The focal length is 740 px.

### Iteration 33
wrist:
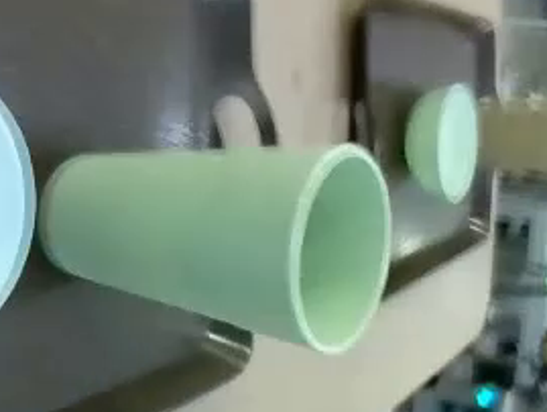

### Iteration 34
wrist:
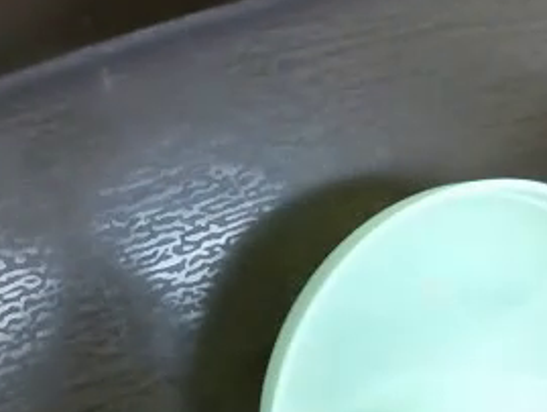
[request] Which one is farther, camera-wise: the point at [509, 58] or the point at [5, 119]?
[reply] the point at [509, 58]
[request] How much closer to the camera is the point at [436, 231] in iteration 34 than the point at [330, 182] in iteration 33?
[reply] 14.4 cm
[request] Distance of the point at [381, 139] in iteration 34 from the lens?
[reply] 21.3 cm
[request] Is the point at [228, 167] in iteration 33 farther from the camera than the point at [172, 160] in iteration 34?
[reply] yes
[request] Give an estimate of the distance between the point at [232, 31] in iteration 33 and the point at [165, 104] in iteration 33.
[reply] 6.7 cm
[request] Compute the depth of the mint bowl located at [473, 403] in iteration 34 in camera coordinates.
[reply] 19.6 cm
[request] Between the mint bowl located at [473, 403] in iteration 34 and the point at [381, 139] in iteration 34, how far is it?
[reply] 7.9 cm
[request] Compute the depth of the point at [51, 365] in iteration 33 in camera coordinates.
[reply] 41.4 cm
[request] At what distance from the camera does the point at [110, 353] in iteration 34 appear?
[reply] 18.4 cm
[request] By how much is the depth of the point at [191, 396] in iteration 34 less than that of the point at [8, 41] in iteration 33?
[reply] 17.9 cm
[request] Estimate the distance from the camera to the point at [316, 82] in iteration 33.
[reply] 61.2 cm
